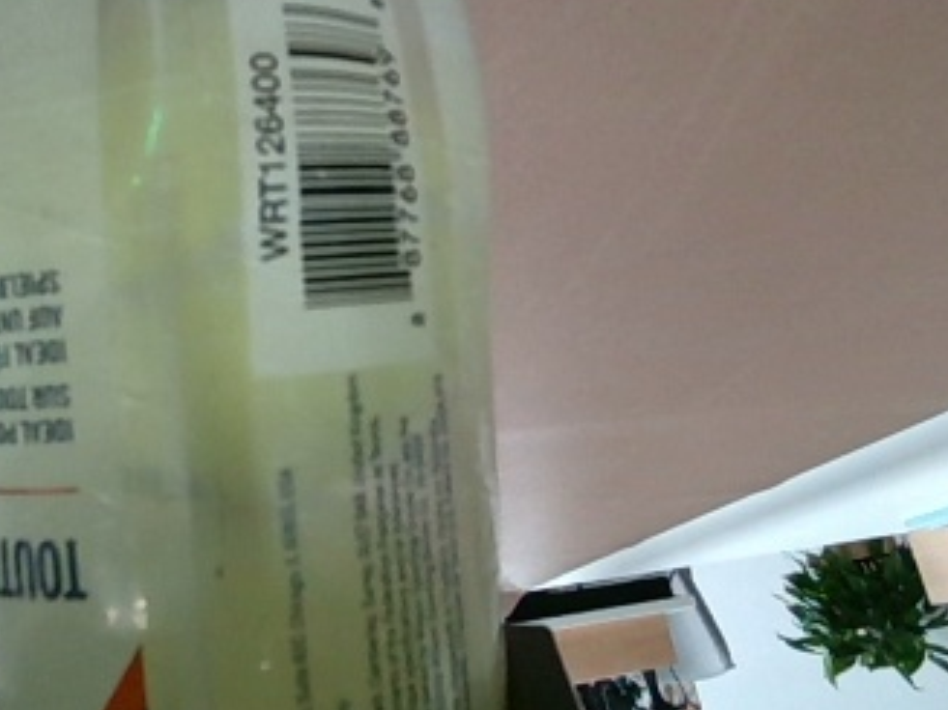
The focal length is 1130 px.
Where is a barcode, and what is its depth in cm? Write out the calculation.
Position in the image: (346, 79)
Edge pixels: (341, 9), (361, 304)
Apparent size = sqrt((361 - 341)^2 + (304 - 9)^2) = 296 px
True size ≈ 3.1 cm
Depth = focal length * true size / apparent size = 1130 * 3.1 / 296 = 11.8 cm
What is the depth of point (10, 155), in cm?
11.7
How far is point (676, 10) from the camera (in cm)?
20.1
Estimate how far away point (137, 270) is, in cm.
11.4
